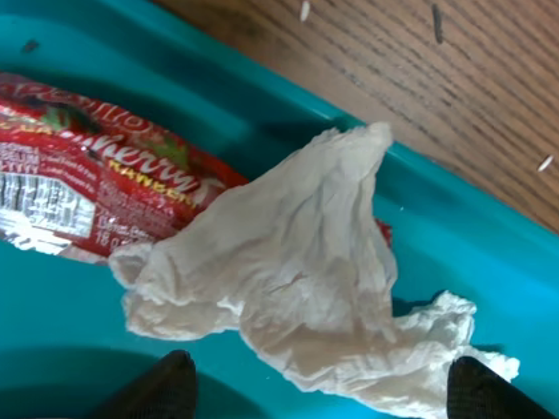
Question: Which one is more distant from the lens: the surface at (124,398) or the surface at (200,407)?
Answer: the surface at (200,407)

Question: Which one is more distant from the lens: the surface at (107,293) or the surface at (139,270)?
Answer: the surface at (107,293)

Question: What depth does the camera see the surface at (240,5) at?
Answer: 12.9 cm

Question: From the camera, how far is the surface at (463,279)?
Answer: 14.9 cm

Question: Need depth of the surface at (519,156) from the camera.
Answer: 14.2 cm

